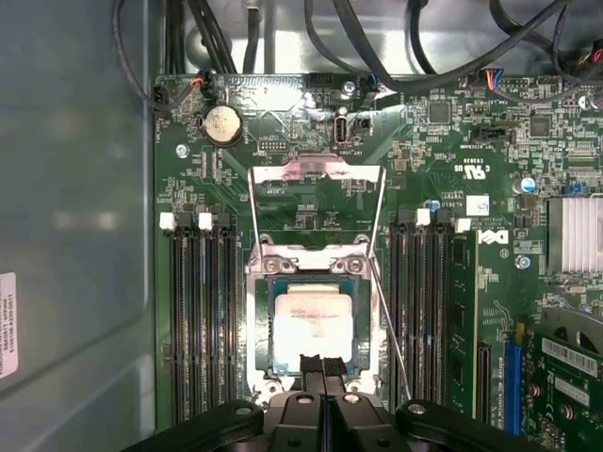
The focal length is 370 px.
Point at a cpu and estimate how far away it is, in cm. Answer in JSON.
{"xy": [310, 325], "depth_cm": 20.8}
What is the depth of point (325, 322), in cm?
20.8
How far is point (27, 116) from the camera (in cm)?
11.7
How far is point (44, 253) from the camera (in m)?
0.13
